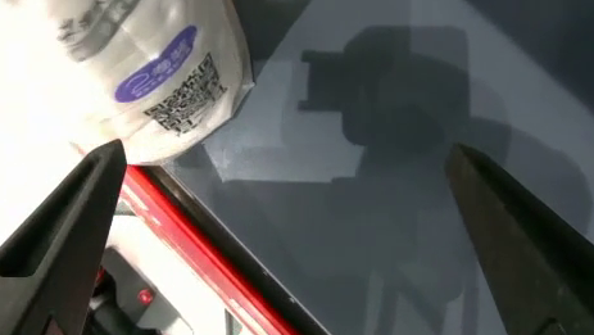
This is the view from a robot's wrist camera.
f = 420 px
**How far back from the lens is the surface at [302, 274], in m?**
I'd estimate 0.167 meters.

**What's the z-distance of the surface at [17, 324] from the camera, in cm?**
Maybe 6.4 centimeters.

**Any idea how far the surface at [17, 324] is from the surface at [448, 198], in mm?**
Just about 149 millimeters.

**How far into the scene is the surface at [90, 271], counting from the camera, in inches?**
3.8 inches from the camera.

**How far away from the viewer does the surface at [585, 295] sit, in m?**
The depth is 0.079 meters.

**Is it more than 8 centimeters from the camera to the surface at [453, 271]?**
yes

